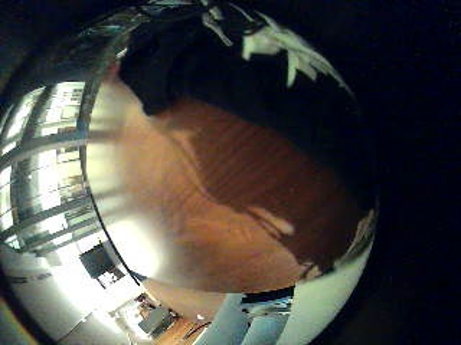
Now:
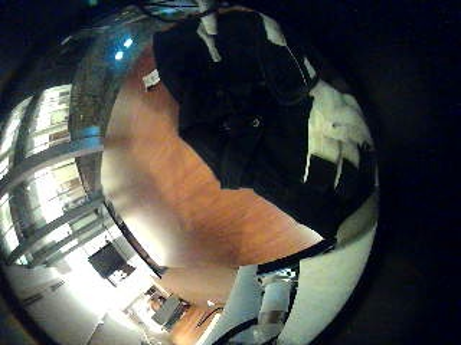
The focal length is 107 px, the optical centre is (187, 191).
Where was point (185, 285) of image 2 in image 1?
[175, 297]
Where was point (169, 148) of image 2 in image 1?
[120, 111]
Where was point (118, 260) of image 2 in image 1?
[109, 263]
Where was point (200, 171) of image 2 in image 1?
[139, 124]
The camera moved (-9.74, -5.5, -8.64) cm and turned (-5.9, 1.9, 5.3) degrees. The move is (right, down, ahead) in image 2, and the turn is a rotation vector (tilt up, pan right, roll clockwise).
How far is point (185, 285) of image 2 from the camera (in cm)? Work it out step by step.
Match in image 1: (175, 297)
Lens distortion: too large to triangulate
Depth by eye ≈ 252.3 cm
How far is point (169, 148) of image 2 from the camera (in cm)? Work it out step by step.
Match in image 1: (120, 111)
Lens distortion: too large to triangulate
Depth by eye ≈ 20.9 cm
